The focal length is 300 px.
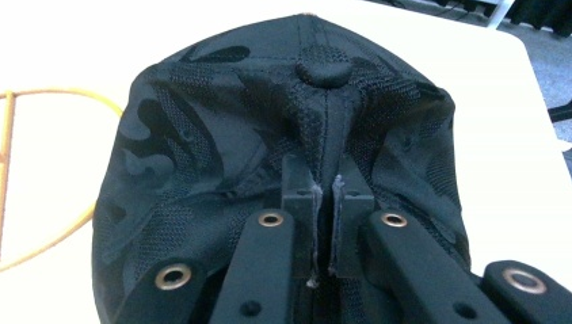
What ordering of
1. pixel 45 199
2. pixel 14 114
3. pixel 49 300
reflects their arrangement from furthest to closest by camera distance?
1. pixel 14 114
2. pixel 45 199
3. pixel 49 300

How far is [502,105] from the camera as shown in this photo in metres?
0.282

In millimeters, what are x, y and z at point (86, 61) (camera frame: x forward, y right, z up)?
(275, -188, 95)

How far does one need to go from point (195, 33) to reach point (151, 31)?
1.86 inches

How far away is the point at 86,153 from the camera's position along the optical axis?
21.0 cm

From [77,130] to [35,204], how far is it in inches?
2.49

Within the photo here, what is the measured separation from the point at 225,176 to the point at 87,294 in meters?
0.117

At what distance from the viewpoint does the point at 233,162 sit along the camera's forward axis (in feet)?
0.352

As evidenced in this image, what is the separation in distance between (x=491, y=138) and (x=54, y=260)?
32.7 cm

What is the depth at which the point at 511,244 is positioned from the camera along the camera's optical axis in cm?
19.0

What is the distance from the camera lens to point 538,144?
252 millimetres

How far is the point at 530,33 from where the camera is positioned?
1.698m

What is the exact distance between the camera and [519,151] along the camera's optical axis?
24.5 cm

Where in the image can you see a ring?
(65, 92)

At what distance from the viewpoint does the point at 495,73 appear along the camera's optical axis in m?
0.316

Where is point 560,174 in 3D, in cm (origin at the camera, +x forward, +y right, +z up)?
(23.3, 21.8, -1.0)

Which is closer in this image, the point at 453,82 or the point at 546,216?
the point at 546,216

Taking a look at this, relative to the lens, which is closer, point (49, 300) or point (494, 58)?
point (49, 300)
